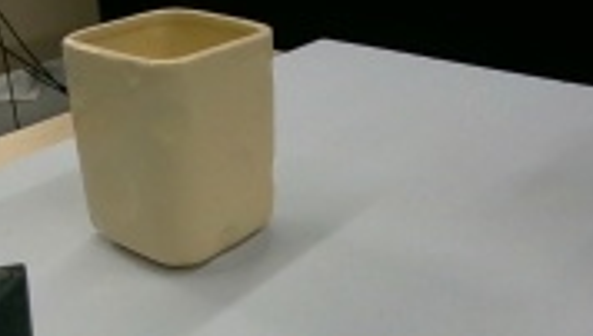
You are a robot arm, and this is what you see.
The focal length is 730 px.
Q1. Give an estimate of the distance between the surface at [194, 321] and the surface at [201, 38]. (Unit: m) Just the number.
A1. 0.157

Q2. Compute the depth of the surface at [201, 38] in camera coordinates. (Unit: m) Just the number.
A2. 0.396

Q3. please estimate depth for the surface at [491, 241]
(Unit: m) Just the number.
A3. 0.397

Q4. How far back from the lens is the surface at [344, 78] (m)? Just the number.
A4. 0.660

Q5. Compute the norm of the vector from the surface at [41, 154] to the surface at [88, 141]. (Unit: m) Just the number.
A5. 0.162

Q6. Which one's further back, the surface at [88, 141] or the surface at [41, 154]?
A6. surface at [41, 154]

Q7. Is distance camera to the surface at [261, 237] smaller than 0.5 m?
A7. yes

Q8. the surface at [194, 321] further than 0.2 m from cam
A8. yes

